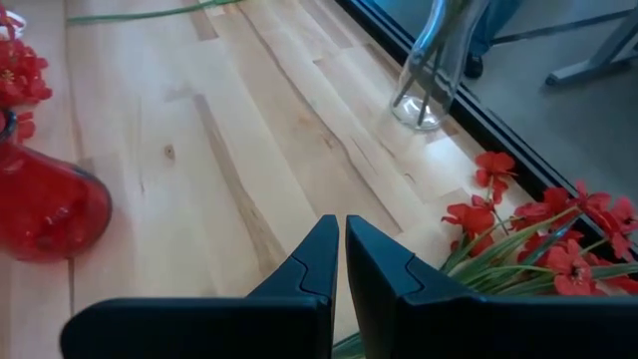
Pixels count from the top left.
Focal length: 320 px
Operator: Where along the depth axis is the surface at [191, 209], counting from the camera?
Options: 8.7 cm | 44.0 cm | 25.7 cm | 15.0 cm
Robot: 25.7 cm
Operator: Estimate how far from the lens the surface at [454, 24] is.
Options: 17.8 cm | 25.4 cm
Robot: 25.4 cm
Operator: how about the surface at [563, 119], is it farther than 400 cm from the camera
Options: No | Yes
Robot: No
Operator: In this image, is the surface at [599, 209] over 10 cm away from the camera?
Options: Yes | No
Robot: Yes
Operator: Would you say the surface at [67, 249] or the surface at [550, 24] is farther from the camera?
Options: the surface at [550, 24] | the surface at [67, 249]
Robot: the surface at [550, 24]
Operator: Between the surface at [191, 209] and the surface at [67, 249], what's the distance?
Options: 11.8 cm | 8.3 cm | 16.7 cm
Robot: 8.3 cm
